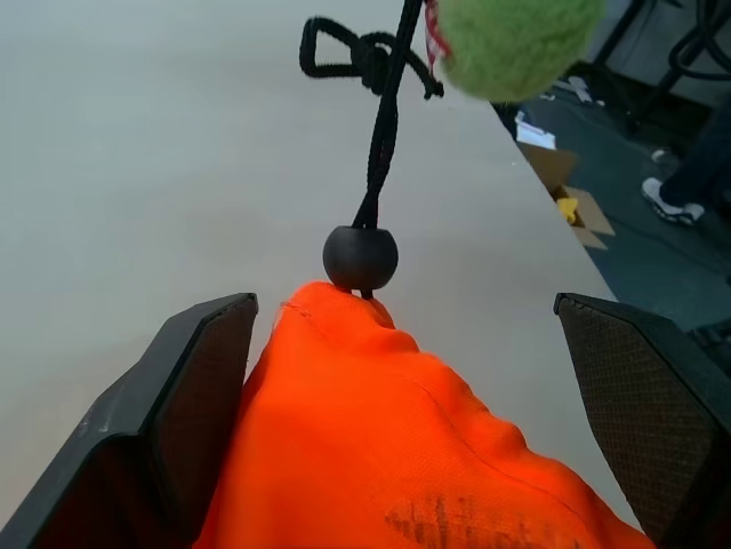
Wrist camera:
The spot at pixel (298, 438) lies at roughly 7 cm from the camera.
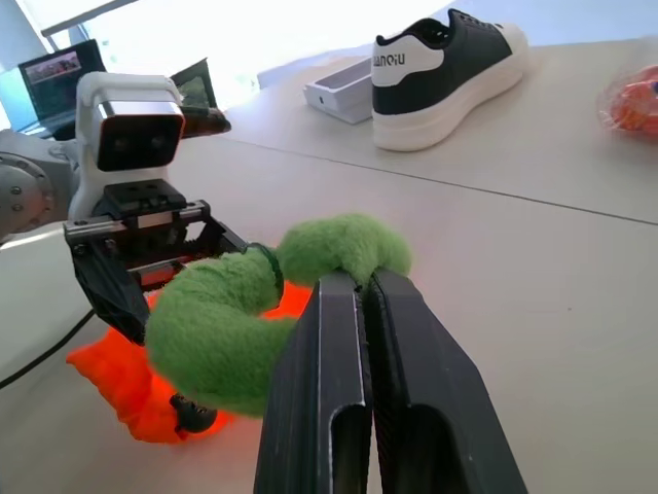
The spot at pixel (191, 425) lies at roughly 21 cm from the camera.
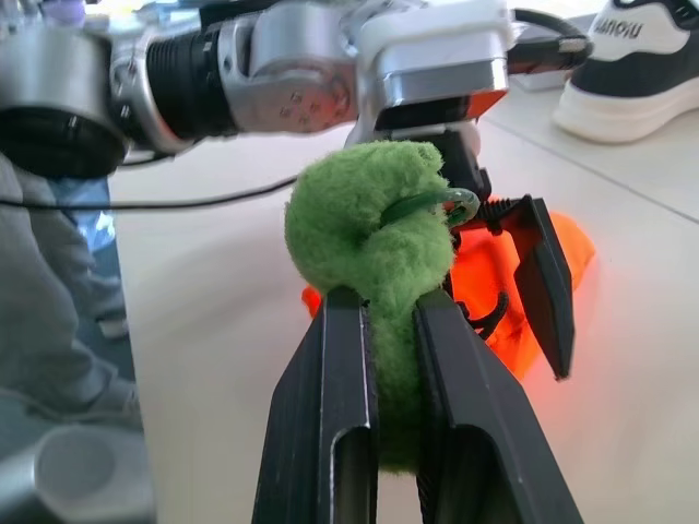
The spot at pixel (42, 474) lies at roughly 31 cm from the camera.
